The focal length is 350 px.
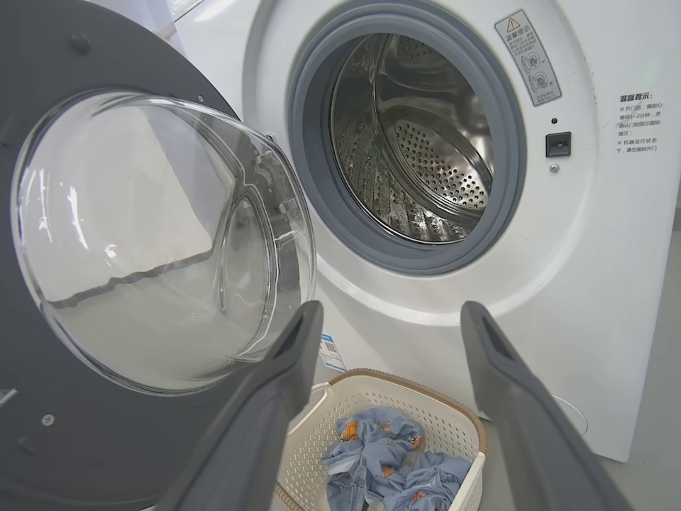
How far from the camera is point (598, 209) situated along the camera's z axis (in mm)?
273

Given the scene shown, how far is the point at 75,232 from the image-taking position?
0.24m

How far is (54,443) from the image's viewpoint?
0.22 meters

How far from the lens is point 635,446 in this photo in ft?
1.39

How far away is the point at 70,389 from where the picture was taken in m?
0.23

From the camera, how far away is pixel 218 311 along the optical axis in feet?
1.04

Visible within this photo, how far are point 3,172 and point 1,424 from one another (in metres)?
0.14

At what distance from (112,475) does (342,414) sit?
35.8 centimetres

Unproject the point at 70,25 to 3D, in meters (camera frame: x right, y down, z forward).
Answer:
(-0.191, -0.162, 0.255)

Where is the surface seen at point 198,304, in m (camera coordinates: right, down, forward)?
(-0.118, 0.041, 0.304)

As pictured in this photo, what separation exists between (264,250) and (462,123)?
461mm

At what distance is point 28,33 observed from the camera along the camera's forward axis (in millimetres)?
230

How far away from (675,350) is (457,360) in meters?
0.40

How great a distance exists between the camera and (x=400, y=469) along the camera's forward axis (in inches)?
17.51

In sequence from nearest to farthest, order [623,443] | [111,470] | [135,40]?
[111,470] → [135,40] → [623,443]

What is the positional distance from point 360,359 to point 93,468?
0.46 m

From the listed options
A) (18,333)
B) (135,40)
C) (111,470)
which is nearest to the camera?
(18,333)

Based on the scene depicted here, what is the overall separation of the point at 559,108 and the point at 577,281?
16.4 centimetres

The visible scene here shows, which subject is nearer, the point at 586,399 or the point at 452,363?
the point at 586,399

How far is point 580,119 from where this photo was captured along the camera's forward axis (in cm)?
26.3

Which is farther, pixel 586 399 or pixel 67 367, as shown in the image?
pixel 586 399

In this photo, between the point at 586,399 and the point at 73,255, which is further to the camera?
the point at 586,399

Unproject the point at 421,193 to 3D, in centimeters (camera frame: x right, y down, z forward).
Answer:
(16.8, -13.0, 71.6)
